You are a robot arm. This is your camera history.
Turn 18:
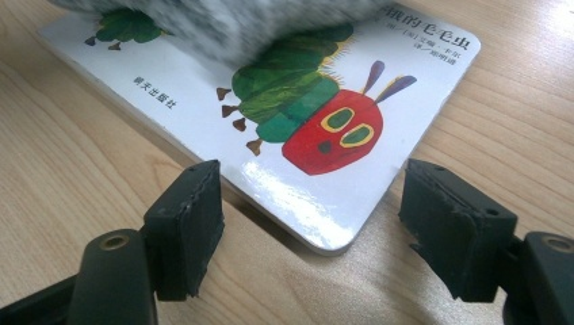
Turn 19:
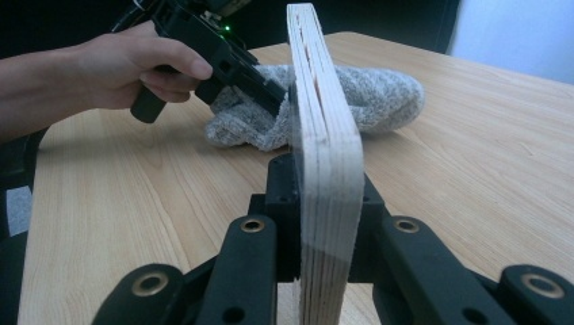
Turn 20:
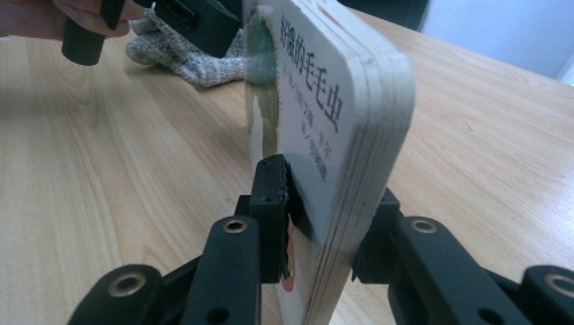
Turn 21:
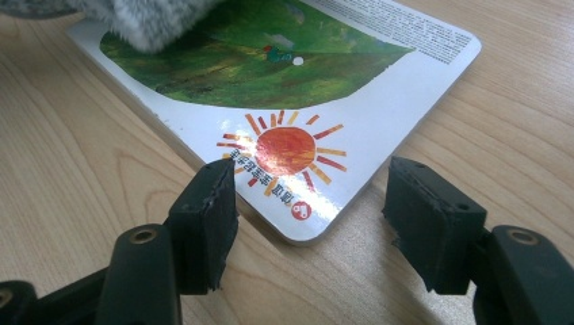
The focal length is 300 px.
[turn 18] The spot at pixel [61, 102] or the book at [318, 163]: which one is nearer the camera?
the book at [318, 163]

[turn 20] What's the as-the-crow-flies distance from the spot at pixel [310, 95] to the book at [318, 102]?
5 mm

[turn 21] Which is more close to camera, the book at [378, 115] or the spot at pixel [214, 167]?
the spot at pixel [214, 167]

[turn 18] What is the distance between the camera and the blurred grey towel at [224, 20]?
124 mm

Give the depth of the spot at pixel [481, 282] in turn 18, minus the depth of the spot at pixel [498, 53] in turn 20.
-1192 mm

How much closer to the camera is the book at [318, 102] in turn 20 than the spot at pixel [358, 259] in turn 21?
41 mm

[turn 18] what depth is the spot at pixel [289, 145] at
116 mm

